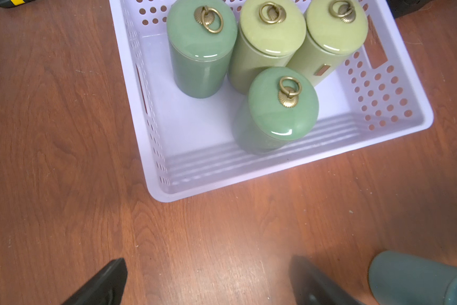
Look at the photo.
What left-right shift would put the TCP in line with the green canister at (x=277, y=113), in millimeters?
Best guess: 70 mm right.
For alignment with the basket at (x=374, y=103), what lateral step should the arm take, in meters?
0.244 m right to line up with the basket at (x=374, y=103).
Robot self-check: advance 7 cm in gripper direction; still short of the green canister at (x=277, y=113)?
Yes.
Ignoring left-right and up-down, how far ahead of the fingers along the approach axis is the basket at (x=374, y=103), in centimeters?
Roughly 20.8 cm ahead of the tips.
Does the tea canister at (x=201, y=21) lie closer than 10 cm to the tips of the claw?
No.
